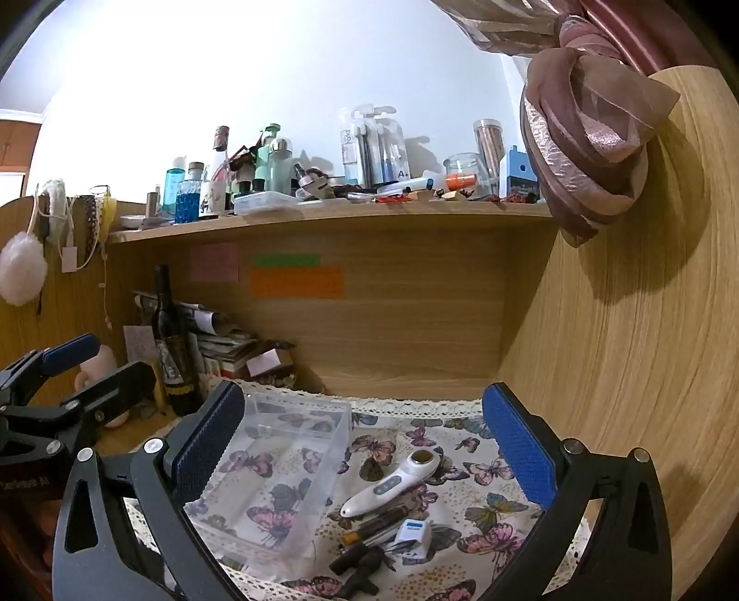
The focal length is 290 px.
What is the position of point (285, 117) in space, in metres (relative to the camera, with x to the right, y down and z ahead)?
(-0.172, -0.427, 0.524)

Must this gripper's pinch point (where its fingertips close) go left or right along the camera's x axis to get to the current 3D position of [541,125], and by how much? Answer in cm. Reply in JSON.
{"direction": "right", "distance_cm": 11.2}

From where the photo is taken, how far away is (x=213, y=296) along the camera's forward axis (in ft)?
1.987

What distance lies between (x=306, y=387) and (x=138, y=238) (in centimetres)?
45.8

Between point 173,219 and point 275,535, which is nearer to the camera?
point 275,535

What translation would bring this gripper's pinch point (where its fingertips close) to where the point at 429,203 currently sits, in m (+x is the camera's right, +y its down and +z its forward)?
(0.074, -0.153, 0.170)

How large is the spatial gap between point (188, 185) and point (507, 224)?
1.695ft

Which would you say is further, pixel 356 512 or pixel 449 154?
pixel 449 154

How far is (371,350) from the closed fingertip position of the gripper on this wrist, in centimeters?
44.2

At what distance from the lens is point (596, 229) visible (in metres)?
0.143

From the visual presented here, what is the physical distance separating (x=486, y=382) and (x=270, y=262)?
51.3 cm

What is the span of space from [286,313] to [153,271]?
14.08 inches

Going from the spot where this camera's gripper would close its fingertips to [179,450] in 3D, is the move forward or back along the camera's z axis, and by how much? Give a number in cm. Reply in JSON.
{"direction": "back", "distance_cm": 6.8}

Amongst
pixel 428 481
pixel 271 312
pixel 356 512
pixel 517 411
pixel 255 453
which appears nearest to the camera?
pixel 517 411

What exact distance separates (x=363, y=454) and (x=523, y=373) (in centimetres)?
27.8

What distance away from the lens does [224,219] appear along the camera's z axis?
0.342m

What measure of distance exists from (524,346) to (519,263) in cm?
13.9

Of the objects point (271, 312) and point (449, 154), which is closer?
point (449, 154)

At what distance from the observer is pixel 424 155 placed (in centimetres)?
50.2

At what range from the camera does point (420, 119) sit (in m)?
0.487

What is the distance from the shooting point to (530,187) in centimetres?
32.4

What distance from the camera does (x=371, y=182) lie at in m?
0.476

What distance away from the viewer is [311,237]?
21.54 inches

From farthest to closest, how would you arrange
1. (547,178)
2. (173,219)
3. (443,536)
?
(173,219), (443,536), (547,178)

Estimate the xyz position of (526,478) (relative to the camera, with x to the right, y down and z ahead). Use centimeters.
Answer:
(5.1, 5.3, 6.6)

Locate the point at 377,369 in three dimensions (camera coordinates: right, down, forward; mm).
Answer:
(31, 127, 573)

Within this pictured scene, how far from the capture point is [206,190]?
37.0 cm
